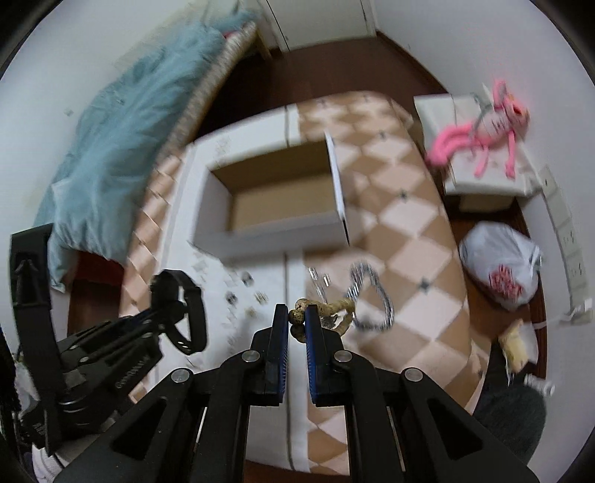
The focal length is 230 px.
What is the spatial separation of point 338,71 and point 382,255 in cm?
150.9

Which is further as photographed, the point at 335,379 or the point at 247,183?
the point at 247,183

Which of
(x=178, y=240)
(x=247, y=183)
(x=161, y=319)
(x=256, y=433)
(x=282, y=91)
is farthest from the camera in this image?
(x=282, y=91)

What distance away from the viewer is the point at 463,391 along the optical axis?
155mm

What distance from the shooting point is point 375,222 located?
262mm

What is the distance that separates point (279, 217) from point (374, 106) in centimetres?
27.4

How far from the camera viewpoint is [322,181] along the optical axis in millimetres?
303

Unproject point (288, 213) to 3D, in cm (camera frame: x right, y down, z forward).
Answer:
(-0.9, -5.2, 30.1)

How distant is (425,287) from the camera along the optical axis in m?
0.215

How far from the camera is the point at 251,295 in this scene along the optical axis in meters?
0.277

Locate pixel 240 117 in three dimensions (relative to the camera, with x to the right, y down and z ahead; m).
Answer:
(-0.338, -0.827, 1.199)

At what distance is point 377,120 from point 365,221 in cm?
20.0

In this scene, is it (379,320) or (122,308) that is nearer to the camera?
(379,320)

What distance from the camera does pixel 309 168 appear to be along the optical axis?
0.300 m

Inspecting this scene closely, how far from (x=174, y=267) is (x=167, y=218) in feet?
0.365

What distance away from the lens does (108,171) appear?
0.355 metres

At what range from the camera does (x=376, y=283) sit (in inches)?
9.34
